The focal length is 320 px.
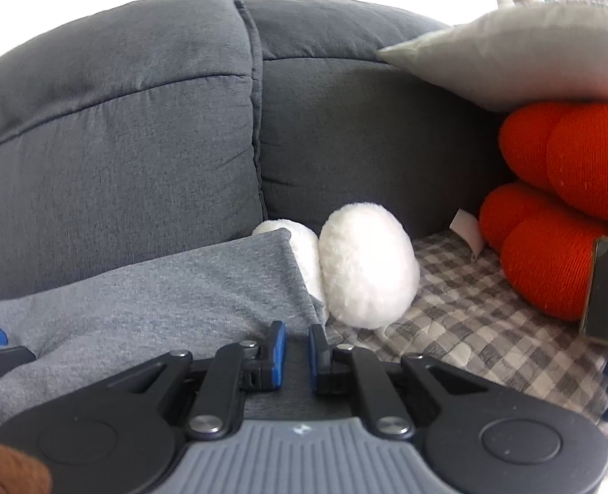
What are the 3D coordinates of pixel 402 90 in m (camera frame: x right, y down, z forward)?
(0.139, -0.219, 0.392)

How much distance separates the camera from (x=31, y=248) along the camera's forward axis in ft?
0.762

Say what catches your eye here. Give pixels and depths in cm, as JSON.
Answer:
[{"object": "orange knot cushion", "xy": [562, 211], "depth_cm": 25.1}, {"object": "pale pillow", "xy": [510, 62], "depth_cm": 24.2}, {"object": "white plush toy", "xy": [365, 267], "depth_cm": 24.4}, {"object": "garment", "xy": [148, 297], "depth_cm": 16.1}]

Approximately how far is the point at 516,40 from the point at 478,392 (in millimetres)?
338

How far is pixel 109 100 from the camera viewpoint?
28.2cm

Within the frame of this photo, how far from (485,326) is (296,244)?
18.2cm

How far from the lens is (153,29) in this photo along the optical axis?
0.287m

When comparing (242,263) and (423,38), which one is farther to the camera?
(423,38)

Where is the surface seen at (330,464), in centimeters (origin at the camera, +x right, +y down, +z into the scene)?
(0.5, 3.7, 4.5)

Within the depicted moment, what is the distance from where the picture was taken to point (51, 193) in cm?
24.4

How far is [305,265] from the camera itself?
0.248 m

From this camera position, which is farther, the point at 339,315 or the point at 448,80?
the point at 448,80

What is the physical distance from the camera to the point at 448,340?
0.776 ft

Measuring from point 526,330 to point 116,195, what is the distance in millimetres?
408

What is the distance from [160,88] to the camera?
29.5cm

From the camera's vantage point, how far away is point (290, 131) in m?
0.368

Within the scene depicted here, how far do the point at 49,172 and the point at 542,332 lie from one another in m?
0.512

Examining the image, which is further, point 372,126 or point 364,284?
point 372,126
